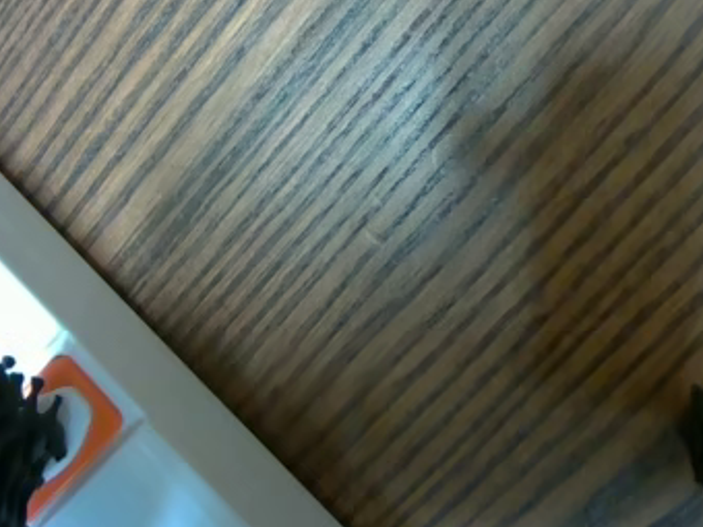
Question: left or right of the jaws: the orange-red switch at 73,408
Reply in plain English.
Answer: Aligning the TCP with the orange-red switch at 73,408 requires a shift to the left.

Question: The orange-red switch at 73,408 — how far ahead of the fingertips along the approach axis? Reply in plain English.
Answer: Moving straight along its axis, the tool tip reaches the level of the orange-red switch at 73,408 after 0.3 inches.

